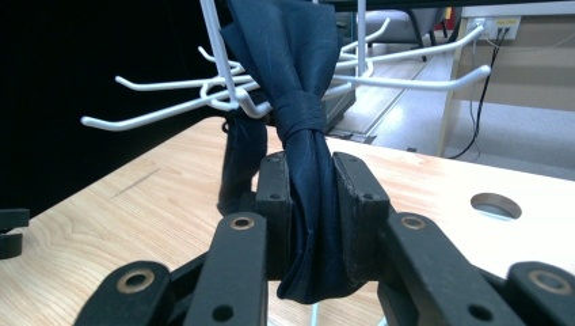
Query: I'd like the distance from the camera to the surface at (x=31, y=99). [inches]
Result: About 27.0 in.
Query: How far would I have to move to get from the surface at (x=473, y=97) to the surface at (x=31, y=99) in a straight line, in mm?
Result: About 1522 mm.
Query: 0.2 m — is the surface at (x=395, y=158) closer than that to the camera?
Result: No.
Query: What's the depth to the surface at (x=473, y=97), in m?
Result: About 1.261 m.
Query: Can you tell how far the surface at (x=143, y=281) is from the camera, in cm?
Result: About 5.6 cm.
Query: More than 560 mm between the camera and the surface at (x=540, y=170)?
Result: Yes.
